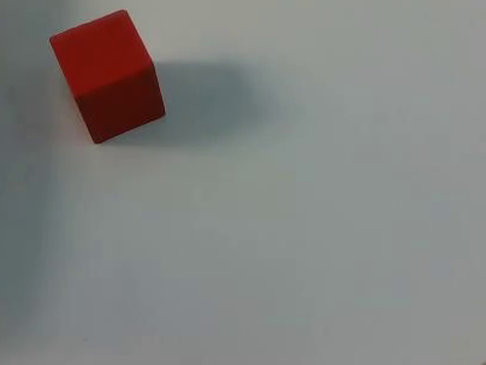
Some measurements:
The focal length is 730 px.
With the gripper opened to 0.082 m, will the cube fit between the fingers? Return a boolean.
true
